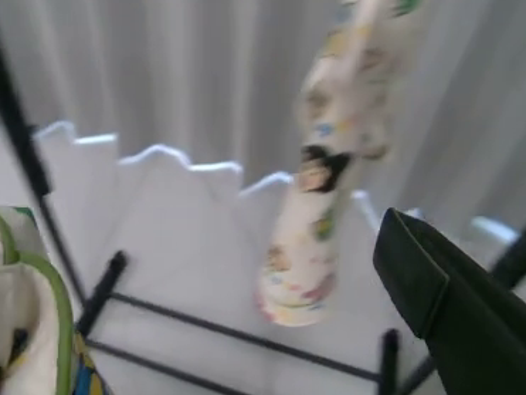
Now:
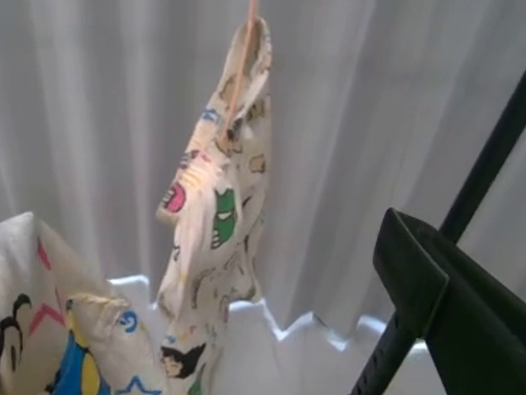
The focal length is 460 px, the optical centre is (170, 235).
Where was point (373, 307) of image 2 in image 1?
[493, 210]
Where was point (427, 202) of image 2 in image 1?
out of view
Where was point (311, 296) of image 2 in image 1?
[420, 193]
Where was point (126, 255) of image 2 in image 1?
[218, 138]
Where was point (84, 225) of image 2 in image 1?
[176, 102]
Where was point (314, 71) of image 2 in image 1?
out of view
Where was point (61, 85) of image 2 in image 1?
out of view
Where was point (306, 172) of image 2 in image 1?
[443, 36]
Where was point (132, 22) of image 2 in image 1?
out of view
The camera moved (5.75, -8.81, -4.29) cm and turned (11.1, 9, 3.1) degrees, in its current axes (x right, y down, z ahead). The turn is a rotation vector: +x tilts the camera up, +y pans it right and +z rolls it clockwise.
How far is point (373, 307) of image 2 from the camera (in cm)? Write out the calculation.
In image 1: (493, 210)
Lens distortion: too large to triangulate
Estimated depth ~ 132.4 cm
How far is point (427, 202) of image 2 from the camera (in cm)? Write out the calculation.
In image 1: out of view, so can't triangulate
Estimated depth ~ 106.0 cm
